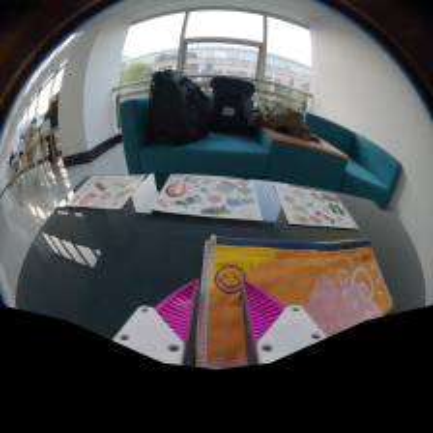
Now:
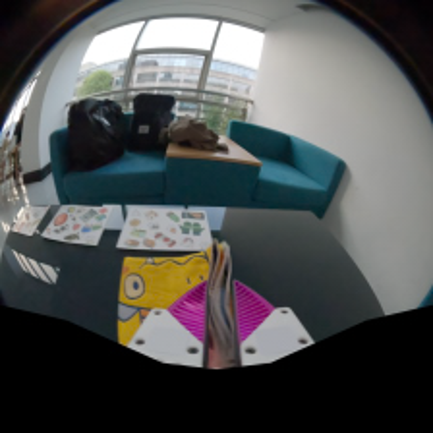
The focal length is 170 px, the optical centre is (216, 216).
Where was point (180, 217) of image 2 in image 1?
[323, 198]
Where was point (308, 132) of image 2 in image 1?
[369, 131]
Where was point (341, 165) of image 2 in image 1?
[399, 167]
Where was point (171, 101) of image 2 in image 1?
[251, 87]
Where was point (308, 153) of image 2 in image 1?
[372, 152]
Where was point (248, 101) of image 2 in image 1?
[307, 94]
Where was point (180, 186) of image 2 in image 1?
[283, 171]
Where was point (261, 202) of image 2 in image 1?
[345, 193]
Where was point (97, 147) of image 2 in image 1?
[188, 122]
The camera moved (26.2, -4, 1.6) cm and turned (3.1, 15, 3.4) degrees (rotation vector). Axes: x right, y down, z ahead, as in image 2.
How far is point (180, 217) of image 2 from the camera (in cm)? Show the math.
Same point in image 1: (323, 198)
Lens distortion: too large to triangulate
Depth by eye ≈ 42.4 cm
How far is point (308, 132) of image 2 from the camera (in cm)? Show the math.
Same point in image 1: (369, 131)
Lens distortion: too large to triangulate
Depth by eye ≈ 120.9 cm
